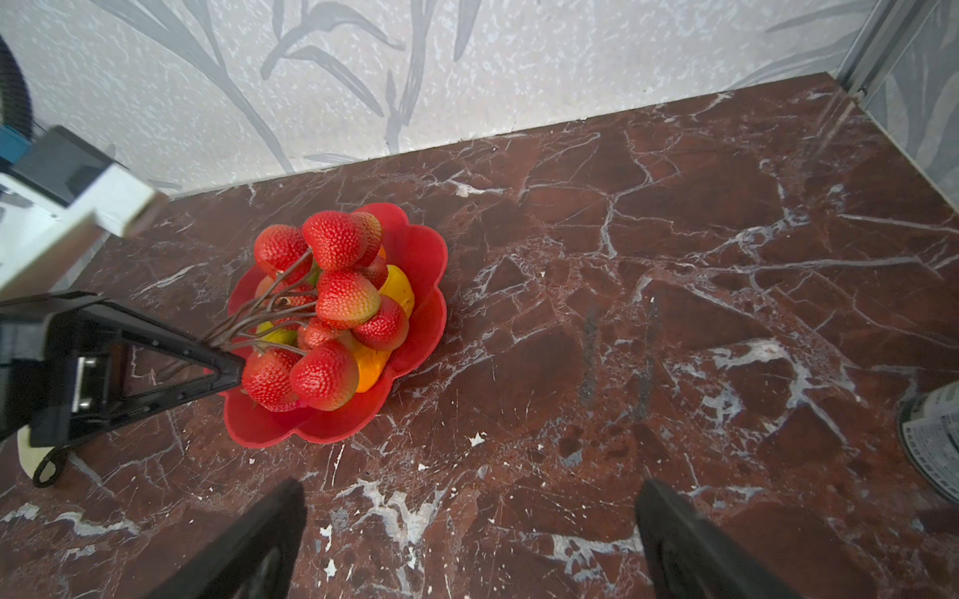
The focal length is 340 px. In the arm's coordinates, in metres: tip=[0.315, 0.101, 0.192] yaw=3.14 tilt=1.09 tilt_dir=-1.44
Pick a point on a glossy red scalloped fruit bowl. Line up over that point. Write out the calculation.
Glossy red scalloped fruit bowl: at (428, 243)
Going straight down, the gripper lands at: (529, 528)
Gap right in the picture ~ -0.072 m
Gap up in the picture ~ 0.232 m
Picture right, in the arm's axes = (cos(yaw), sin(yaw)) = (cos(3.14), sin(3.14)) = (-1.000, 0.002)
Picture up, in the arm's axes = (-sin(yaw), cos(yaw)) = (-0.002, -1.000)
Move = gap right * picture right + gap up * picture up = -0.072 * (-1.000, 0.002) + 0.232 * (-0.002, -1.000) = (0.072, -0.232) m
Goal = tip + move = (0.315, 0.101) + (0.072, -0.232) = (0.387, -0.131) m
Distance to move = sqrt(0.072**2 + (-0.232)**2) = 0.243 m
Lined up before the move (within 0.02 m)? 0.243 >= 0.02, so no
